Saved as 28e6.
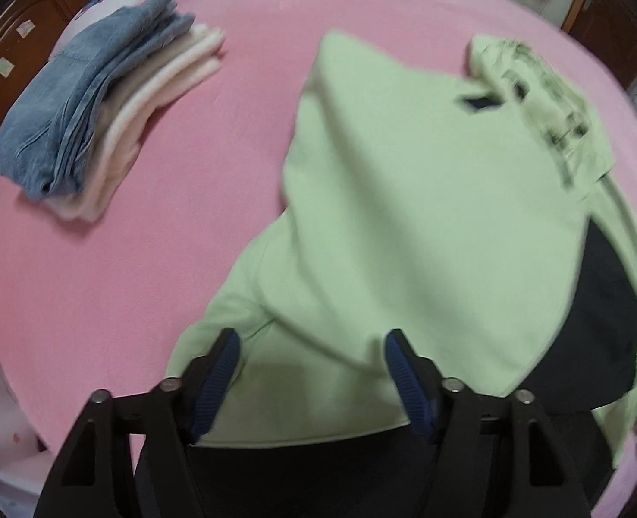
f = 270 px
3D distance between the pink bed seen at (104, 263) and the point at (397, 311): 27 centimeters.
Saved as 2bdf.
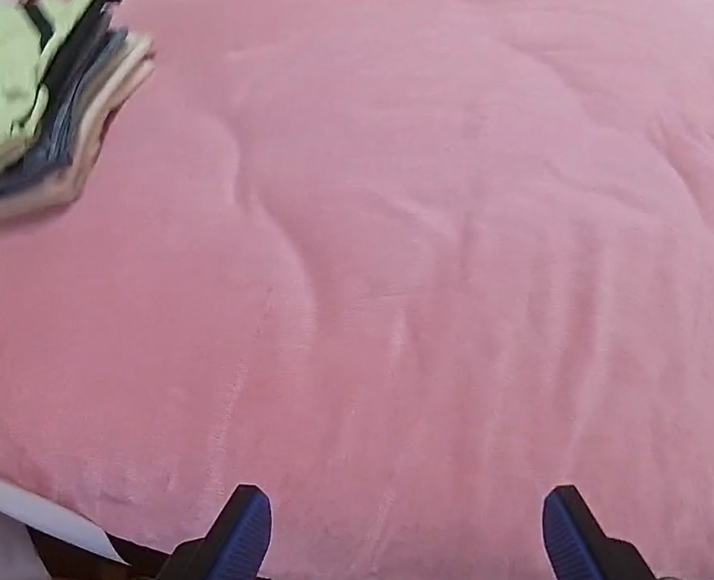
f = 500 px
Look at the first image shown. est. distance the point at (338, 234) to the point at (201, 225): 12 centimeters.
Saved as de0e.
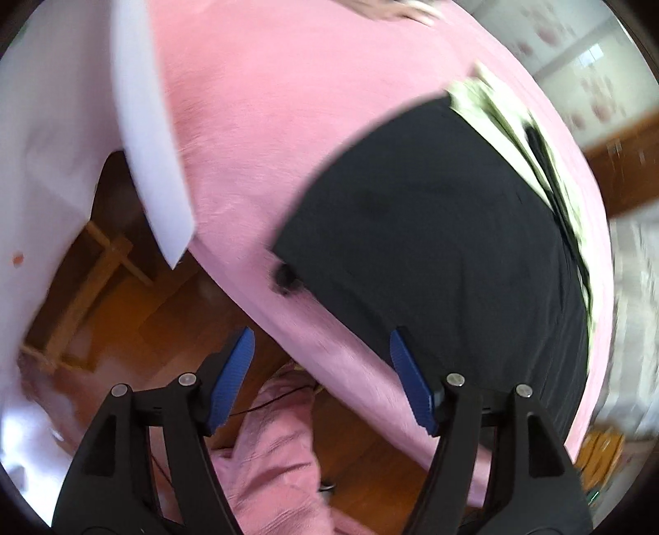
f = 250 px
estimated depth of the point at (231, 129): 18 centimeters.
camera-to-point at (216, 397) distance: 7 centimeters.
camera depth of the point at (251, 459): 28 centimeters.
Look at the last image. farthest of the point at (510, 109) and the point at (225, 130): The point at (510, 109).
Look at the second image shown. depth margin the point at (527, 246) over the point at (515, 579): 11 centimeters.
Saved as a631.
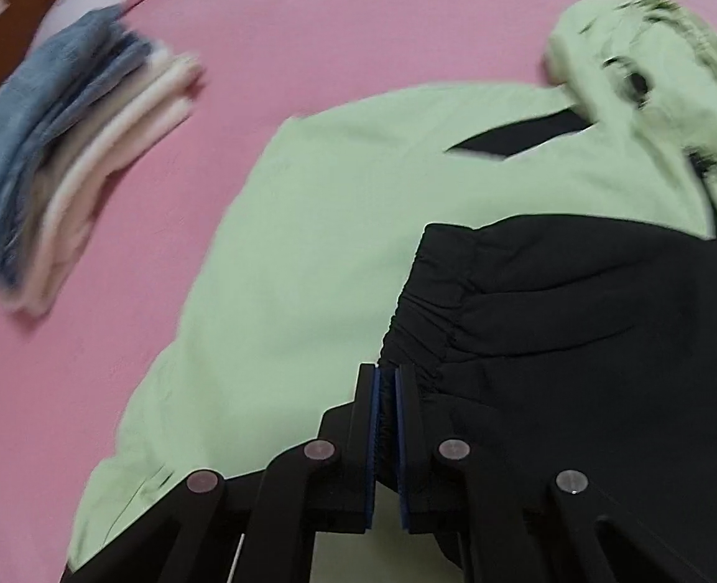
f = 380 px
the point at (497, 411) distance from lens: 13 centimeters.
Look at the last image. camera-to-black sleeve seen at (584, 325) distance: 14 centimeters.
